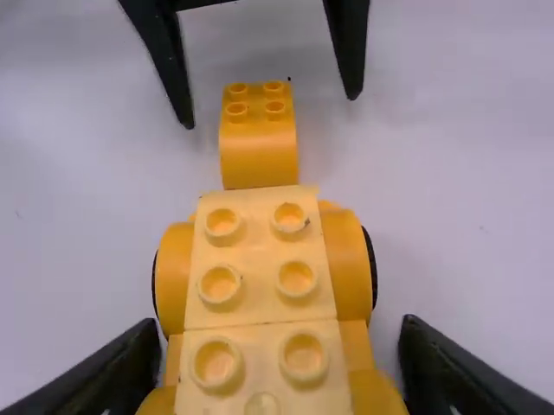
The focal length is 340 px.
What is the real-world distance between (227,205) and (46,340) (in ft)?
0.26

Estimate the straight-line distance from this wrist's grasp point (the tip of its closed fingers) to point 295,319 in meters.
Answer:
0.03

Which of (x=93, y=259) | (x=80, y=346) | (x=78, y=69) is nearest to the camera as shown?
(x=80, y=346)

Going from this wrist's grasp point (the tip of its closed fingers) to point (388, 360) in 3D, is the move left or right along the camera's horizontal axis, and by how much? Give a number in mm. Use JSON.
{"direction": "right", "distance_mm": 32}

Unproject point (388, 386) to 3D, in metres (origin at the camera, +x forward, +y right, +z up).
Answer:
(0.068, 0.022, -0.036)

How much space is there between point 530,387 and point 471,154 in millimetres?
95

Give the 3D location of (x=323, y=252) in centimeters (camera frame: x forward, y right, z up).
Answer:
(7.6, 1.0, -0.9)

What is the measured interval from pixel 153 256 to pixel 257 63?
14.3 cm

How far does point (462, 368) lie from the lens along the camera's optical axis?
64mm

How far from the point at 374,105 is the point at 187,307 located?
14.7 cm

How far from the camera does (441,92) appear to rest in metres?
0.18

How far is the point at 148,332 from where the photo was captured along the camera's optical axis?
8.7cm

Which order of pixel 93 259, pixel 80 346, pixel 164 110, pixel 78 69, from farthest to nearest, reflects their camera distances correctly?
1. pixel 78 69
2. pixel 164 110
3. pixel 93 259
4. pixel 80 346

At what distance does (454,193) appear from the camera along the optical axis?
0.448 feet

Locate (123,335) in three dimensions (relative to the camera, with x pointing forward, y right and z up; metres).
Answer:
(0.080, -0.037, -0.029)

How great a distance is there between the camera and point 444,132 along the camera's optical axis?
16.0 centimetres

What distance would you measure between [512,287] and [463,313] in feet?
0.07

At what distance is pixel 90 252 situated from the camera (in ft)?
0.43

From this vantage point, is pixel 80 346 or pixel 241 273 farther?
pixel 80 346

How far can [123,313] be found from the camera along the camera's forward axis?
113 millimetres

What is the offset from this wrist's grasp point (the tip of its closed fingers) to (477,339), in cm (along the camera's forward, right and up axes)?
(0.6, 5.9, -0.4)

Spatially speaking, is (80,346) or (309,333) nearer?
(309,333)

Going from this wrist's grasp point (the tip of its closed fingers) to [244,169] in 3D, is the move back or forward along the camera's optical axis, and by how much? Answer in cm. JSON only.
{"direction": "forward", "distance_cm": 4.2}

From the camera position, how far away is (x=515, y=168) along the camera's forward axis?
143mm

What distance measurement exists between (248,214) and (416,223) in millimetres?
75

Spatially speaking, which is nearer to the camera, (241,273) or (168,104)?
(241,273)

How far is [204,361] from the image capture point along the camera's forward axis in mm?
63
